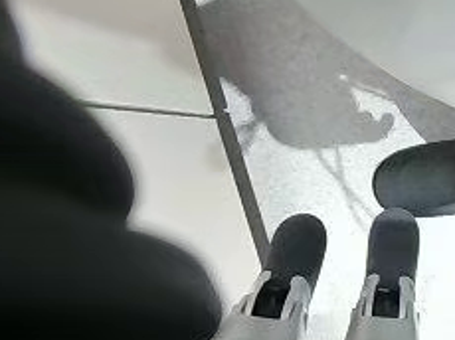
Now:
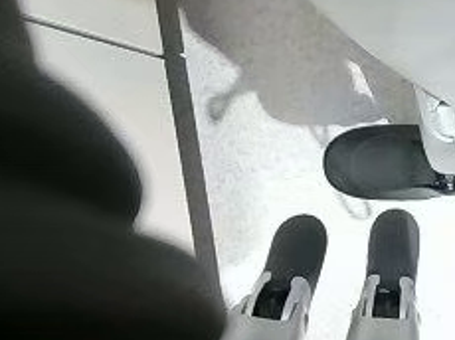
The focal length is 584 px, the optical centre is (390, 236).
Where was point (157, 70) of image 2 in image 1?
[208, 128]
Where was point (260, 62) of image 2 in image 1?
[298, 104]
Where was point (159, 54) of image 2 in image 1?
[209, 114]
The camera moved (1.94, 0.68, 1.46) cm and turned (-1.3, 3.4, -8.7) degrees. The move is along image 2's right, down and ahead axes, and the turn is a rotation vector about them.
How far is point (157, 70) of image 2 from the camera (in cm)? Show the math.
Match in image 1: (208, 128)
Lens distortion: small
Corrected for the turn = (208, 128) rotated by (1.3, -3.4, 8.7) degrees = (188, 82)
Disparity in x = 188 - 157 = 31 px
Pixels from centre = 188 - 390 = -202 px
Depth = (focal length * move right - pixels from centre * move ahead) / disparity = (584 * 1.94 - (-202) * 1.46) / 31 = (1132.96 - (-294.92)) / 31 = 1427.88 / 31 = 46.1 cm
